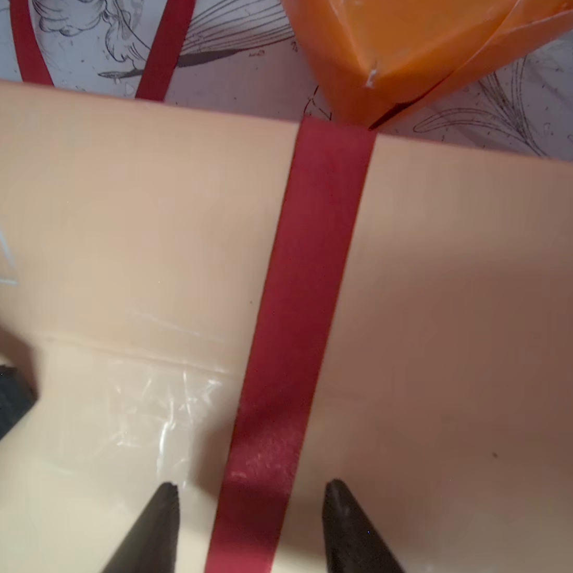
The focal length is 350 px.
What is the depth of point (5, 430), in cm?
10.9
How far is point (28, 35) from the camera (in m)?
0.243
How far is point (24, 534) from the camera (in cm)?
11.7
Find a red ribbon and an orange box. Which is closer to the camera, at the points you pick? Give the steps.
Red ribbon: pixel (333, 152), depth: about 8.9 cm
Orange box: pixel (391, 52), depth: about 14.0 cm
Compare the depths: 8.9 < 14.0
Answer: red ribbon
